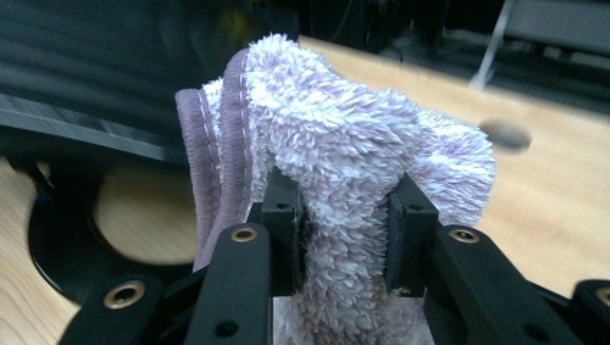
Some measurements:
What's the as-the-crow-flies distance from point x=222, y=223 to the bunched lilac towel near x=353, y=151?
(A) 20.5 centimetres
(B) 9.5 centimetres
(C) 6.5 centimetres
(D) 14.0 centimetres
(C) 6.5 centimetres
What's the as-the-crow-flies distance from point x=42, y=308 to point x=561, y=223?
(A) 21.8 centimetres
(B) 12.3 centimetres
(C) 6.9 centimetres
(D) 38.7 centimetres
(D) 38.7 centimetres
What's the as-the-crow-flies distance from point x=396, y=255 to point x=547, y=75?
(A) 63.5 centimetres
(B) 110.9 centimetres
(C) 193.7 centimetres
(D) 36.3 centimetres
(C) 193.7 centimetres
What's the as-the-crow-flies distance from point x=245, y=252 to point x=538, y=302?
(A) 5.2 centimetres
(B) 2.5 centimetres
(A) 5.2 centimetres
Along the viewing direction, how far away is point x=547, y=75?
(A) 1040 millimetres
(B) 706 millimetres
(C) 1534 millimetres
(C) 1534 millimetres
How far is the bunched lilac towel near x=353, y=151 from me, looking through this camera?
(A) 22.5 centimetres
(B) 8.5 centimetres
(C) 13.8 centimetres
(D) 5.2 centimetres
(B) 8.5 centimetres
